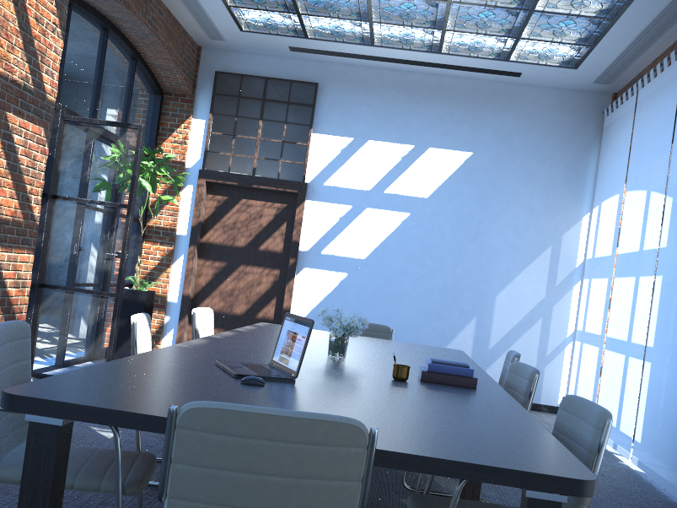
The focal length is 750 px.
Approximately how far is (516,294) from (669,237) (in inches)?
119

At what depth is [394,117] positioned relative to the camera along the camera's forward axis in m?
9.46

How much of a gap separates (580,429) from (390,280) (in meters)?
6.40

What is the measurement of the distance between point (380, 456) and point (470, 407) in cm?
117

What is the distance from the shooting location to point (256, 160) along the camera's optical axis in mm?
9519

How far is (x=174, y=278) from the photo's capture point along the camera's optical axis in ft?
31.5

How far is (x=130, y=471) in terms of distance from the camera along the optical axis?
3.00 metres

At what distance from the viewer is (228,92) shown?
9.59 metres

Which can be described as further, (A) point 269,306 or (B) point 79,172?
(A) point 269,306

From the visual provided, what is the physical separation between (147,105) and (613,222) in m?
5.71

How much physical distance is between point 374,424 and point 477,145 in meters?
7.29

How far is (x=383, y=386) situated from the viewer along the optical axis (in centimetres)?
348

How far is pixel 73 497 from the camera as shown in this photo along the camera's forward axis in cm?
379

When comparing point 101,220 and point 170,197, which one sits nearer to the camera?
point 101,220

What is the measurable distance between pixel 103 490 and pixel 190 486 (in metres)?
1.10

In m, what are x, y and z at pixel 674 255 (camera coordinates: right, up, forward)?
(2.79, -0.01, 6.19)

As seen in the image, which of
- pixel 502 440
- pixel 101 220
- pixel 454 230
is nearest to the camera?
pixel 502 440

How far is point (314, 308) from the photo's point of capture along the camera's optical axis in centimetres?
943

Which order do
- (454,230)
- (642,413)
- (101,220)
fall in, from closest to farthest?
(642,413) < (101,220) < (454,230)

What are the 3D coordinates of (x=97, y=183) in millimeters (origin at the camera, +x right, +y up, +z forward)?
(-2249, 655, 7014)

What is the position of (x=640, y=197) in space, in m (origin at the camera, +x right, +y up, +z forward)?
(2.96, 0.55, 7.31)

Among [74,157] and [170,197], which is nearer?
[74,157]

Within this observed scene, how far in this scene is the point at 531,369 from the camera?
14.2ft
